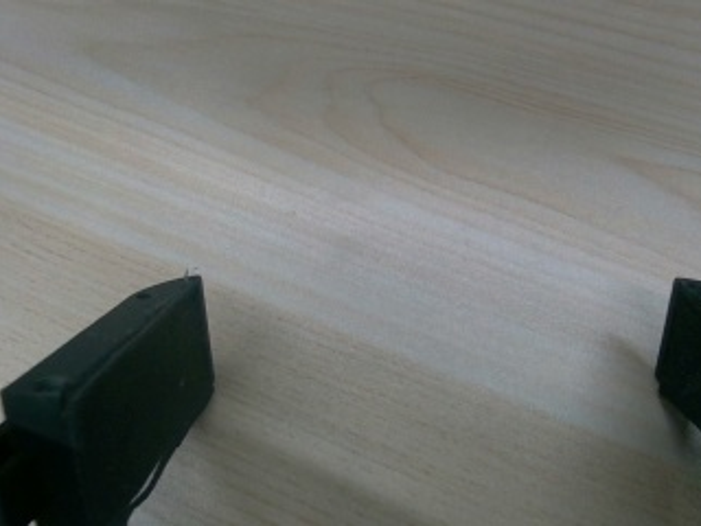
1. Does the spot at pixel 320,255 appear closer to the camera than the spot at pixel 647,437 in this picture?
no
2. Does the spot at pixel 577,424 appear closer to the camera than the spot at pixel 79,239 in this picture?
yes
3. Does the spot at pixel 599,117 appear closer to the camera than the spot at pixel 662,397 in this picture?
no
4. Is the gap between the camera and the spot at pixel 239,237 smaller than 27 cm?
yes
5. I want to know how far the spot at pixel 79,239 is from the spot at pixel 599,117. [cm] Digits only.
13.8
